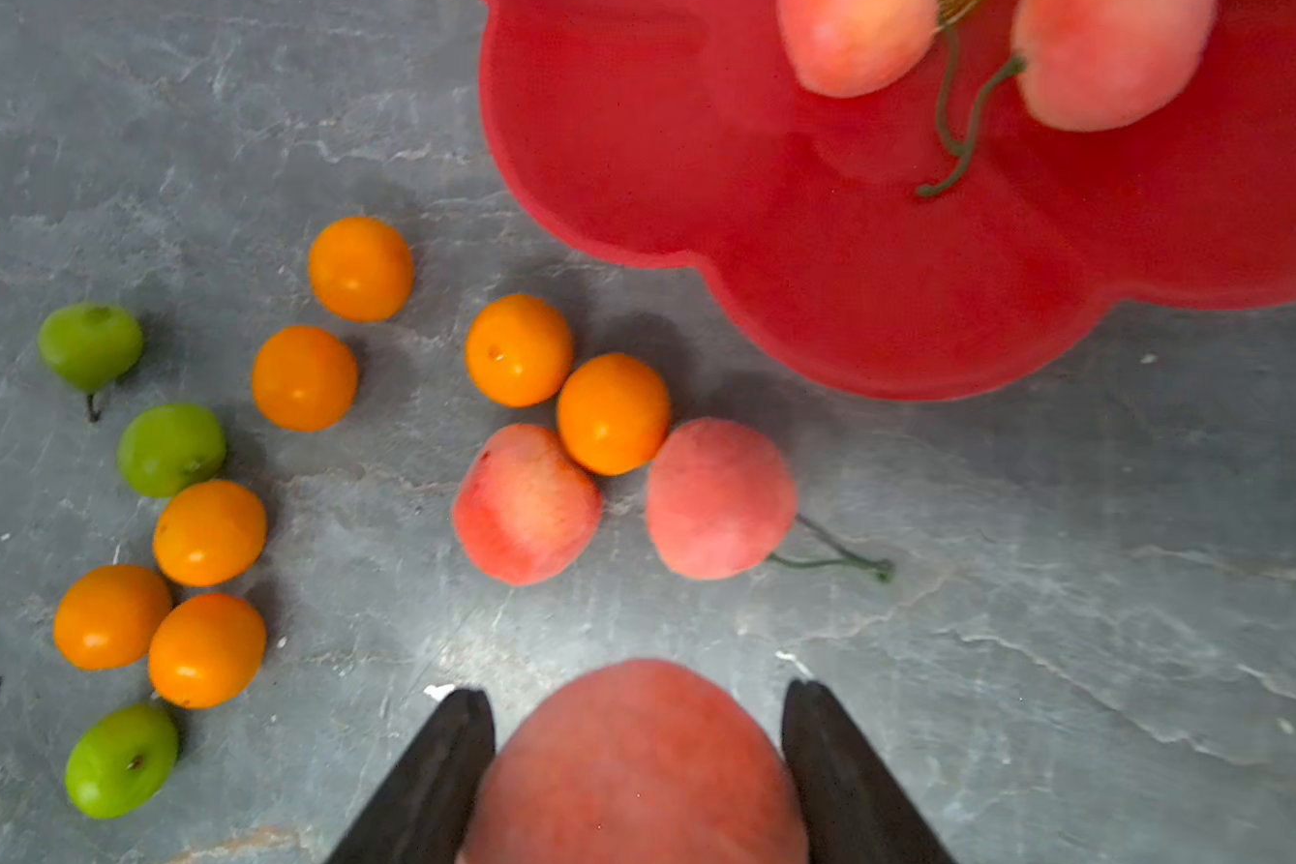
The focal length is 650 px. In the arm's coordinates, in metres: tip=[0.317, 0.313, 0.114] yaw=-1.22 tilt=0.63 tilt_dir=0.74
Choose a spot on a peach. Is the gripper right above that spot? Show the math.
Peach: pixel (632, 804)
Where the gripper would land: (639, 718)
Offset right in the picture ≈ 0.005 m
Offset up in the picture ≈ -0.001 m
Picture right, in the arm's axes = (cos(yaw), sin(yaw)) = (cos(-1.22), sin(-1.22)) = (0.344, -0.939)
Picture up, in the arm's axes = (-sin(yaw), cos(yaw)) = (0.939, 0.344)
Move = offset right × picture right + offset up × picture up = 0.005 × (0.344, -0.939) + (-0.001) × (0.939, 0.344) = (0.001, -0.005) m
Target = tip + move = (0.317, 0.313) + (0.001, -0.005) = (0.318, 0.308) m
Length of the move = √(0.001² + (-0.005)²) = 0.005 m
Lined up (within 0.02 m)? 0.005 < 0.02, so yes
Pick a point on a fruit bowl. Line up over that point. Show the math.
Fruit bowl: pixel (632, 103)
Where the gripper would land: (639, 718)
Offset right in the picture ≈ -0.024 m
Offset up in the picture ≈ 0.128 m
Picture right, in the arm's axes = (cos(yaw), sin(yaw)) = (cos(-1.22), sin(-1.22)) = (0.344, -0.939)
Picture up, in the arm's axes = (-sin(yaw), cos(yaw)) = (0.939, 0.344)
Move = offset right × picture right + offset up × picture up = -0.024 × (0.344, -0.939) + 0.128 × (0.939, 0.344) = (0.112, 0.067) m
Target = tip + move = (0.317, 0.313) + (0.112, 0.067) = (0.429, 0.380) m
Length of the move = √(0.112² + 0.067²) = 0.131 m
Lined up before the move (within 0.02 m)? 0.131 ≥ 0.02, so no
